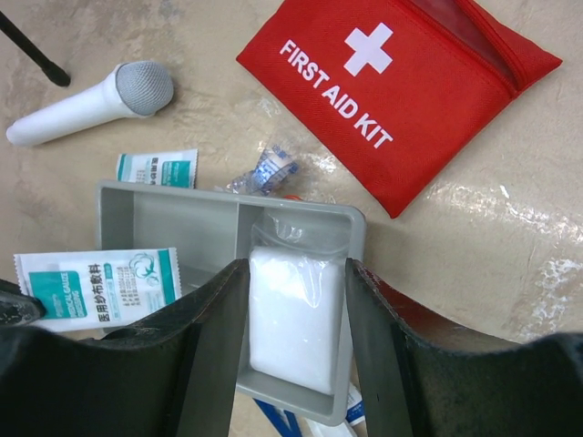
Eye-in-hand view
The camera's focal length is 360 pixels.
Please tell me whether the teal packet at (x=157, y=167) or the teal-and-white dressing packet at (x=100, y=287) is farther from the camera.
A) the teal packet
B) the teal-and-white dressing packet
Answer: A) the teal packet
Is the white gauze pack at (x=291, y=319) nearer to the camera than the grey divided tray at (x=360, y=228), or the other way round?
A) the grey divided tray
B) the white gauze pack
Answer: A) the grey divided tray
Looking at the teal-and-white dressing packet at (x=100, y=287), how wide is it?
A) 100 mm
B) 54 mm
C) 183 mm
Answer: B) 54 mm
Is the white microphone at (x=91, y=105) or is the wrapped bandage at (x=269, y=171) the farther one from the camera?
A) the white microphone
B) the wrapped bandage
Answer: A) the white microphone
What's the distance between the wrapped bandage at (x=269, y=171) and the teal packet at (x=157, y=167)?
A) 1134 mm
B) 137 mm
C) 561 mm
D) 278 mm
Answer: B) 137 mm
